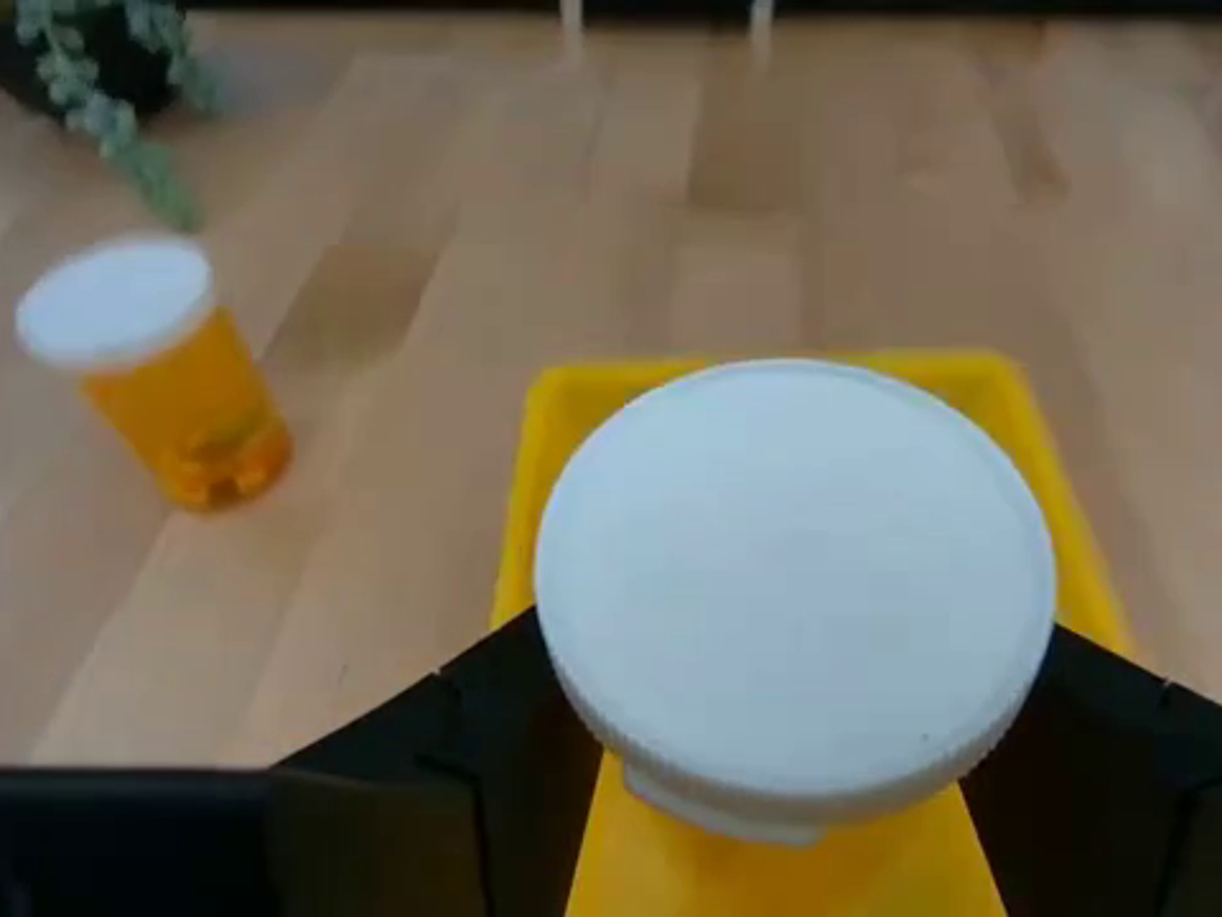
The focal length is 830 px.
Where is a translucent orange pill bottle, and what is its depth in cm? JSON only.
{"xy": [123, 322], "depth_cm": 20.1}
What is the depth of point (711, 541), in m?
0.080
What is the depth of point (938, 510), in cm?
8.0
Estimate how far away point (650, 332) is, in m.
0.295
